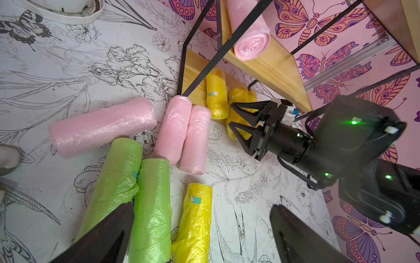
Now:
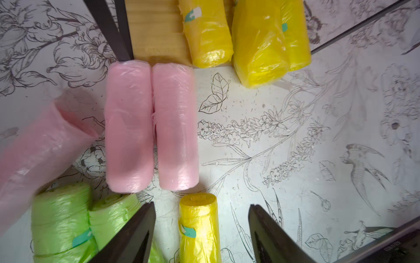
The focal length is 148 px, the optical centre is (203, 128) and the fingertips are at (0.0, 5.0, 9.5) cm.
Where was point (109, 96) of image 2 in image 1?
[174, 107]
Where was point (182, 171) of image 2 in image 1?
[199, 160]
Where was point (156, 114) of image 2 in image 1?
[190, 127]
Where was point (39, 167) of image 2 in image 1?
[131, 123]
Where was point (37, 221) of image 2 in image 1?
[118, 148]
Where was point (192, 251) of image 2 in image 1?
[196, 213]
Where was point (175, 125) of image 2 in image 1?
[200, 135]
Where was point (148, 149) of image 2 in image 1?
[181, 143]
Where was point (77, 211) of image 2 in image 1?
[137, 156]
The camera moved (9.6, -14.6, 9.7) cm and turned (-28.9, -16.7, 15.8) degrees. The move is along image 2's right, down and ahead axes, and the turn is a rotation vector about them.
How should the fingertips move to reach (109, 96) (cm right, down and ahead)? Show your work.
Match in image 1: (174, 107)
Lens distortion: small
With the camera's turn undone = (174, 107) rotated by (28.9, 16.7, -15.8) degrees = (199, 24)
Parallax in x = 199 - 109 = 90 px
Pixels from centre = 199 - 203 = -4 px
Depth = (focal length · move right - pixels from centre · move ahead) / parallax = (148 · 9.6 - (-4) · 9.7) / 90 = (1420.8 - (-38.8)) / 90 = 1459.6 / 90 = 16.2 cm
Right of the camera ≈ -10.3 cm
Down from the camera ≈ -3.3 cm
From the fingertips = (right, down, depth) - fingertips = (-10.3, -3.3, 16.2) - (0.0, 5.0, 9.5) = (-10.3, -8.3, 6.7) cm
Is that point where the fingertips would close? no
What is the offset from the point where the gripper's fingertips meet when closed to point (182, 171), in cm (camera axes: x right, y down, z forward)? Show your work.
Match in image 1: (199, 160)
Lens distortion: small
With the camera's turn undone = (199, 160) rotated by (28.9, 16.7, -15.8) degrees = (243, 77)
Parallax in y = 77 - 171 = -94 px
Pixels from centre = 77 - 128 = -51 px
Depth = (focal length · move down - pixels from centre · move ahead) / parallax = (148 · (-14.6) - (-51) · 9.7) / (-94) = (-2160.8 - (-494.7)) / (-94) = -1666.1 / (-94) = 17.7 cm
Right of the camera ≈ -2.5 cm
Down from the camera ≈ 4.7 cm
From the fingertips = (right, down, depth) - fingertips = (-2.5, 4.7, 17.7) - (0.0, 5.0, 9.5) = (-2.5, -0.3, 8.2) cm
Is that point where the fingertips would close? no
